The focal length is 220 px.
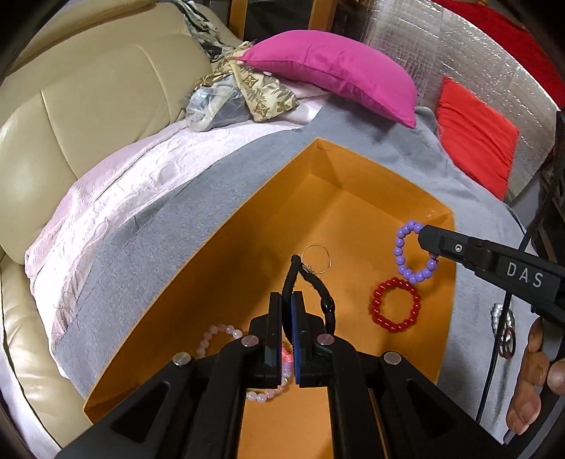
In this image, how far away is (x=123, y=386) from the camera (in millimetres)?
106

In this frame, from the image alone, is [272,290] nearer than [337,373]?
No

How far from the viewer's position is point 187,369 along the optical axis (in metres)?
0.063

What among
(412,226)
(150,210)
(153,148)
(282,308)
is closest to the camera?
(282,308)

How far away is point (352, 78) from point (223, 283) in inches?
15.30

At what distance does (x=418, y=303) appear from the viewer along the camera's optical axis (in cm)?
19.2

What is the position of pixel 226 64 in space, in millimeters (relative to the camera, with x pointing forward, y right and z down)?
(394, -137, -446)

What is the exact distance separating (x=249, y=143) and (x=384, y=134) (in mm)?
296

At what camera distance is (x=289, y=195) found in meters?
0.258

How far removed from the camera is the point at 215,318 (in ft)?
0.562

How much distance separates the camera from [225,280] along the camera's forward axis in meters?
0.192

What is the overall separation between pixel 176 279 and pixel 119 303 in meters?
0.108

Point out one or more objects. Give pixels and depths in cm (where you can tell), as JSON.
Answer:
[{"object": "red cushion", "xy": [476, 138]}, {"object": "pale pink bead bracelet", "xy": [219, 334]}, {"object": "red bead bracelet", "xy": [395, 304]}, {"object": "orange open box", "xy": [353, 211], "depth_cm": 26.1}, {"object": "thin metal ring", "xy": [316, 259]}, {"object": "purple bead bracelet", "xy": [405, 261]}]

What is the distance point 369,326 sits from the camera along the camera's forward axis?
180mm

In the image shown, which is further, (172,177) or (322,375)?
(172,177)

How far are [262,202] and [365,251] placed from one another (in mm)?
124

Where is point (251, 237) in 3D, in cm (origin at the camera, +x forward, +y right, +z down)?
(21.5, -3.0, -0.5)

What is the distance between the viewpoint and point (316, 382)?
66 millimetres
